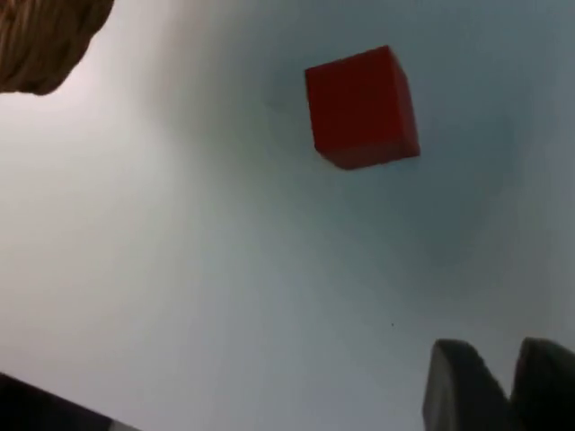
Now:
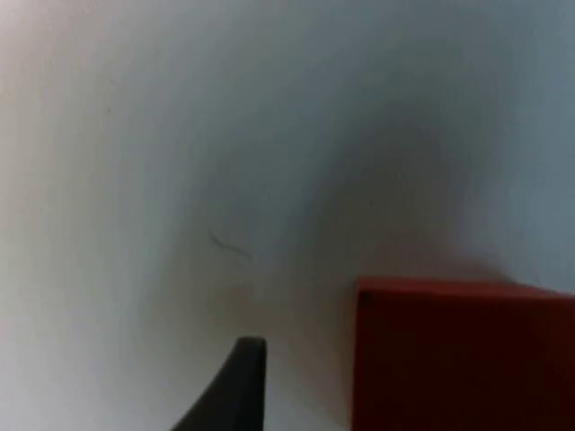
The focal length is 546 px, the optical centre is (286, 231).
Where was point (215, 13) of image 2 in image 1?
[257, 13]
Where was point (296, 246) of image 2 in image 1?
[307, 100]
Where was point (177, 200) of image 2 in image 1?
[253, 97]
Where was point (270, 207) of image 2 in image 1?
[293, 87]
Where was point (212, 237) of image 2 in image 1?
[270, 108]
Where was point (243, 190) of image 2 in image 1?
[280, 83]
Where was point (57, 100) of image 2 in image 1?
[198, 72]
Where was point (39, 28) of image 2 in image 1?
[187, 45]
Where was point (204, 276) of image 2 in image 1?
[269, 126]
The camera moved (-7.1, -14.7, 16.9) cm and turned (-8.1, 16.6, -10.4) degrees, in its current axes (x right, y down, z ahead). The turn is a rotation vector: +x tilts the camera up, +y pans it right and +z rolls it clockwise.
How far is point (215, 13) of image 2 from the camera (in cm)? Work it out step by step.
Match in image 1: (257, 13)
Lens distortion: small
With the camera's turn undone = (257, 13) rotated by (8.1, -16.6, 10.4) degrees = (137, -114)
Shift in y = -114 - 13 = -127 px
Pixels from centre = -114 - 231 = -345 px
Depth = (focal length * move down - pixels from centre * move ahead) / shift = (546 * (-14.7) - (-345) * 16.9) / (-127) = (-8026.2 - (-5830.5)) / (-127) = -2195.7 / (-127) = 17.3 cm
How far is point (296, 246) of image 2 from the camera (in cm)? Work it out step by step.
Match in image 1: (307, 100)
Lens distortion: small
With the camera's turn undone = (307, 100) rotated by (8.1, -16.6, 10.4) degrees = (177, 2)
Shift in y = 2 - 246 = -244 px
Pixels from centre = 2 - 231 = -229 px
Depth = (focal length * move down - pixels from centre * move ahead) / shift = (546 * (-14.7) - (-229) * 16.9) / (-244) = (-8026.2 - (-3870.1)) / (-244) = -4156.1 / (-244) = 17.0 cm
